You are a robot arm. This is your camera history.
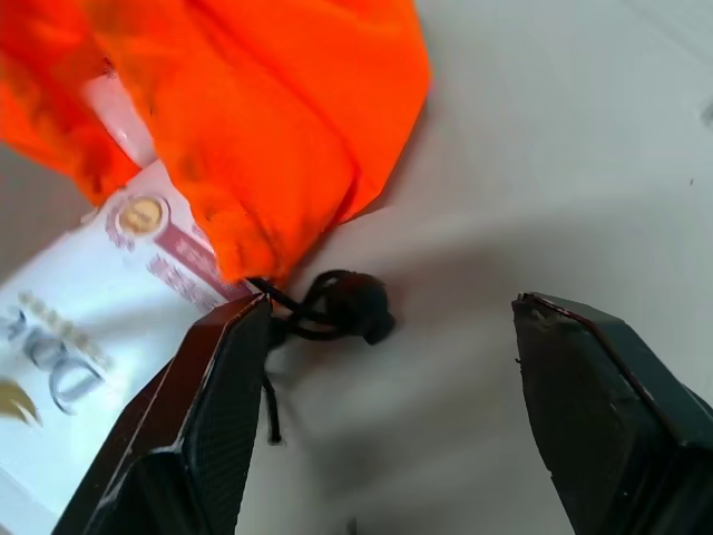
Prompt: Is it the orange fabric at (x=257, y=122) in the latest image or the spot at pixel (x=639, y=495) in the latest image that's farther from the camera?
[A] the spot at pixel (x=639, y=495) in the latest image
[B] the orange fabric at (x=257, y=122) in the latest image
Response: [B] the orange fabric at (x=257, y=122) in the latest image

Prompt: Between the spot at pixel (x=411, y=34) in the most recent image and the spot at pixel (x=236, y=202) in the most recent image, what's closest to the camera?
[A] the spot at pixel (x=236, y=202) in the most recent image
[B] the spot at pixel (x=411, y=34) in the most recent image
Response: [A] the spot at pixel (x=236, y=202) in the most recent image

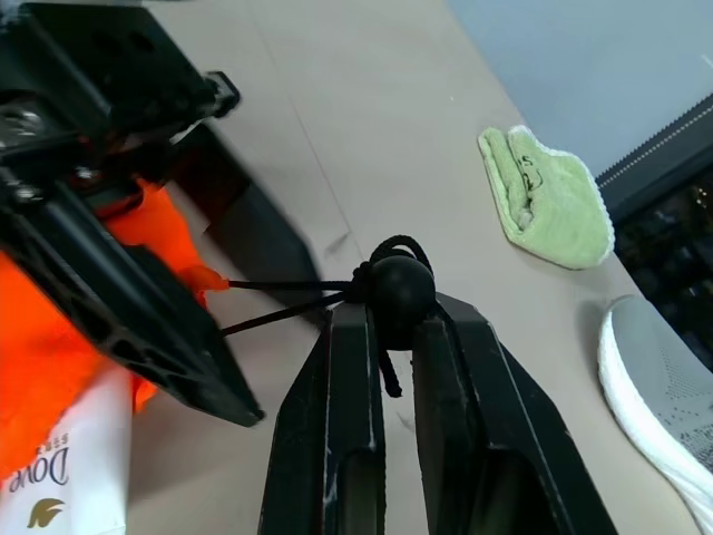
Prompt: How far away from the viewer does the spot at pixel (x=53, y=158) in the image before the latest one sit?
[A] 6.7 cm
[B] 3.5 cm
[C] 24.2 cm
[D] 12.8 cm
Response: [D] 12.8 cm

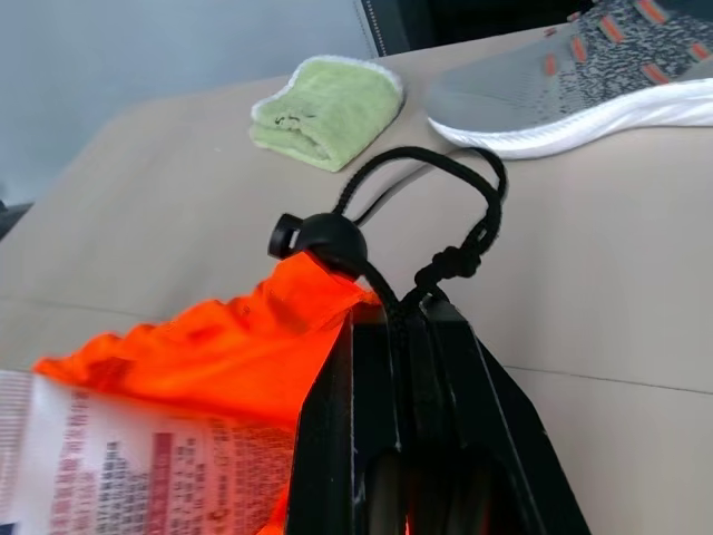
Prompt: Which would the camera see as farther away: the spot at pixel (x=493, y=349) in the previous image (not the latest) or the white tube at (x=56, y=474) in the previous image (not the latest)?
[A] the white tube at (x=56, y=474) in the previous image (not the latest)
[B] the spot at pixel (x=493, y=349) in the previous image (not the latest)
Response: [A] the white tube at (x=56, y=474) in the previous image (not the latest)

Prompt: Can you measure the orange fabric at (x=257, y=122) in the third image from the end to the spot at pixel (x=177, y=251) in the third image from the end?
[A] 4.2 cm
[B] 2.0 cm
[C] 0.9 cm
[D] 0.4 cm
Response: [A] 4.2 cm

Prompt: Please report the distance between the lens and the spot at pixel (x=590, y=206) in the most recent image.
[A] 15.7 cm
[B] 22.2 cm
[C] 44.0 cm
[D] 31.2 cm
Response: [D] 31.2 cm

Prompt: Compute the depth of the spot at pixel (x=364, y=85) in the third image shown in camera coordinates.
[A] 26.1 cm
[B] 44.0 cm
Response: [B] 44.0 cm

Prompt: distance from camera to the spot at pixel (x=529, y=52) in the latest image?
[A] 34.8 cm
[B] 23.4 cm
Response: [A] 34.8 cm

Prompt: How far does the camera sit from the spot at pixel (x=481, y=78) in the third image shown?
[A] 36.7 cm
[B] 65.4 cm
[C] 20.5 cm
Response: [A] 36.7 cm

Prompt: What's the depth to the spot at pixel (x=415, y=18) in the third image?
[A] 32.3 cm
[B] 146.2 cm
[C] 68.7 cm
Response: [C] 68.7 cm

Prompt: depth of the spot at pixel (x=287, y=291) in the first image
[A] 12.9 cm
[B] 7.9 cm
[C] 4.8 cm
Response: [A] 12.9 cm

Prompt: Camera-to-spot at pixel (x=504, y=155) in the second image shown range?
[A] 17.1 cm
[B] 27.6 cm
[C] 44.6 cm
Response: [C] 44.6 cm

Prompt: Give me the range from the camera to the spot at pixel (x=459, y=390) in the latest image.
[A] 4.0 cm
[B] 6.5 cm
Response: [B] 6.5 cm

